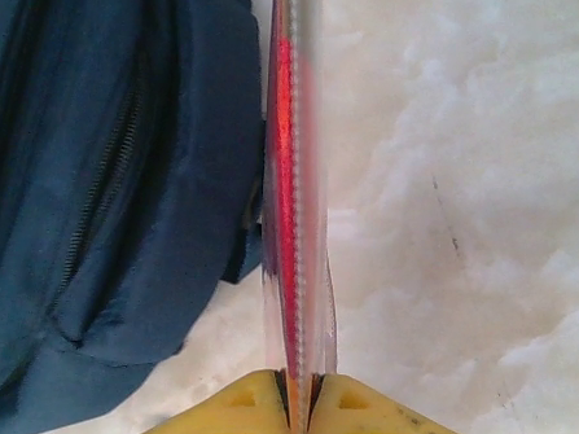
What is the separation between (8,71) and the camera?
0.198m

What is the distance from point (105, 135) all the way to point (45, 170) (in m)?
0.024

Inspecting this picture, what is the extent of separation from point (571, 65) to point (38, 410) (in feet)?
0.802

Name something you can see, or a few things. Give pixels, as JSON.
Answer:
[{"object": "red packet", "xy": [295, 156]}]

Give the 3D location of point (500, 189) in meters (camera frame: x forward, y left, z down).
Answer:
(0.188, -0.079, -0.010)

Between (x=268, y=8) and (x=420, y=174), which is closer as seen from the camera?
(x=420, y=174)

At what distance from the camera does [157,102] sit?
0.186 metres

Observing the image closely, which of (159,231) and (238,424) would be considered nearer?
(238,424)

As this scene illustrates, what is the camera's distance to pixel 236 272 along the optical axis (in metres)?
0.218

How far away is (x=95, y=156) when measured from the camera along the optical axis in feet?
0.575

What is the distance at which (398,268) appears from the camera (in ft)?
0.655

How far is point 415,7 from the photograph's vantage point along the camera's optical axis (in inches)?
8.33

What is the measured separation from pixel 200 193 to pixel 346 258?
0.065 m

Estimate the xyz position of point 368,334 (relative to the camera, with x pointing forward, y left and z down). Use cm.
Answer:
(20.1, -3.1, 4.6)

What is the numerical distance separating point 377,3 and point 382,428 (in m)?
0.193

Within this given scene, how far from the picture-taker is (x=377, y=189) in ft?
0.681

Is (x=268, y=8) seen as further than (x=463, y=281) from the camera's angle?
Yes

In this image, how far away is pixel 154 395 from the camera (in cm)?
23.7
